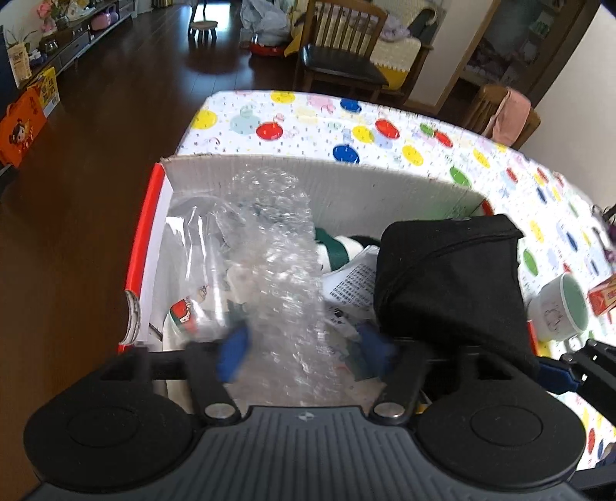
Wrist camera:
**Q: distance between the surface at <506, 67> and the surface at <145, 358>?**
Close to 386.4 centimetres.

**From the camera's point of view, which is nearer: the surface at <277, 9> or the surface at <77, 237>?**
That would be the surface at <77, 237>.

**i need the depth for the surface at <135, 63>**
Estimated at 164.4 centimetres.

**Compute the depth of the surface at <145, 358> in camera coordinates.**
7.6 centimetres.

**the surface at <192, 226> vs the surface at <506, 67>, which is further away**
It's the surface at <506, 67>.

